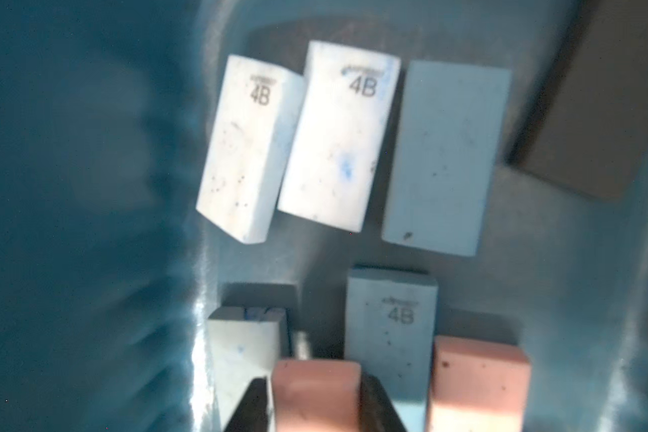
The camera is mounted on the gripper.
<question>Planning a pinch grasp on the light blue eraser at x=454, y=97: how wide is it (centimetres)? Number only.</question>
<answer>2.4</answer>
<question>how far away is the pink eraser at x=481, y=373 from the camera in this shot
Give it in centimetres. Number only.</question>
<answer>9.4</answer>
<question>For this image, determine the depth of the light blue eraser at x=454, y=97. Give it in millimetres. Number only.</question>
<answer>83</answer>
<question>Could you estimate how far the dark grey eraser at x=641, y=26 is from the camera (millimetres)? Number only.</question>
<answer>75</answer>
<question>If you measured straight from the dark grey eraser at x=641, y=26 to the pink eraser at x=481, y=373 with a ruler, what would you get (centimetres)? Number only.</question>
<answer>8.7</answer>
